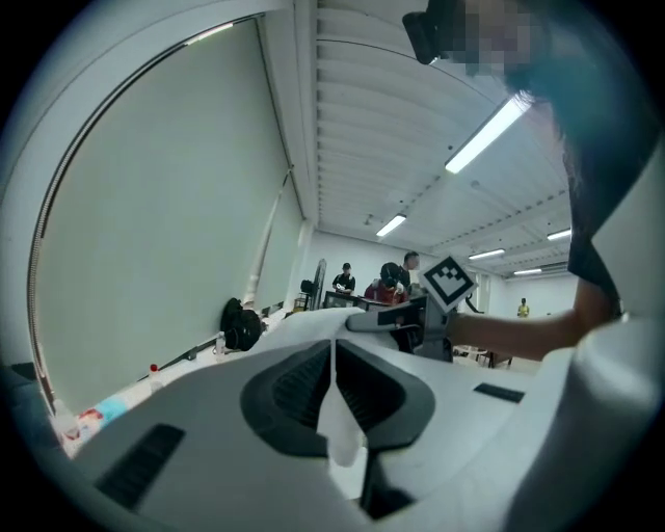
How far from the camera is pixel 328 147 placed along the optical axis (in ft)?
5.800

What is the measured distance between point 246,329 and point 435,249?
185.86 inches

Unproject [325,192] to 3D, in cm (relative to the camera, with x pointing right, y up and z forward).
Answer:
(-13.4, 136.7, 284.2)

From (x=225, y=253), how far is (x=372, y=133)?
1949mm

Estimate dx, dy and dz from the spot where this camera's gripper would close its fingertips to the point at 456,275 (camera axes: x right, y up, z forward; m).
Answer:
(0.154, 0.037, 0.063)

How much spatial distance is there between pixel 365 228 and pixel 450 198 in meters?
2.178

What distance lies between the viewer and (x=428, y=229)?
10.660 feet

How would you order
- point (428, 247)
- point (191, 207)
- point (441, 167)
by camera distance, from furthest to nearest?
point (428, 247)
point (441, 167)
point (191, 207)

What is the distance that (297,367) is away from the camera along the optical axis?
0.071 metres

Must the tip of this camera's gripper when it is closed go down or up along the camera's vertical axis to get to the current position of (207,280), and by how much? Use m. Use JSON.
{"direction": "down", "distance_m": 0.061}

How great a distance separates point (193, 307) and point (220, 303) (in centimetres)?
32.1

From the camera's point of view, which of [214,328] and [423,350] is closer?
[423,350]

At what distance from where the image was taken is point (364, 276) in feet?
12.962

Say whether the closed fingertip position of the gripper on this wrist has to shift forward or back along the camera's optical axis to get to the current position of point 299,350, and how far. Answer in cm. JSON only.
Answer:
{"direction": "back", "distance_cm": 2.0}

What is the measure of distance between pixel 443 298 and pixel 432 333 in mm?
44

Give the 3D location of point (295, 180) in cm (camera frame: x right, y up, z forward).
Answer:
(-55.9, 126.0, 215.5)

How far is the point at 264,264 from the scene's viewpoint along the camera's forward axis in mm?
1864

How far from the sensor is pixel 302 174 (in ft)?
6.805

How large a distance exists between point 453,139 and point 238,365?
2.273m

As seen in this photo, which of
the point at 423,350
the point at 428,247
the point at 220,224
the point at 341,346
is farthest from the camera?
the point at 428,247

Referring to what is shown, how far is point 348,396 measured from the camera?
85 mm

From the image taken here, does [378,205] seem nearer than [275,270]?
No

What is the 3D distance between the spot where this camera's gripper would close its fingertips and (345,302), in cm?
114.7

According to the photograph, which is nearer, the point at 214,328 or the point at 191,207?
the point at 191,207

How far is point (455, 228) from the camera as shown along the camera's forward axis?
2880 mm

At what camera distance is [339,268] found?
394.8 cm

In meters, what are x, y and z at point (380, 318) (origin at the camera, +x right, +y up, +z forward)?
(0.067, -0.076, 0.204)
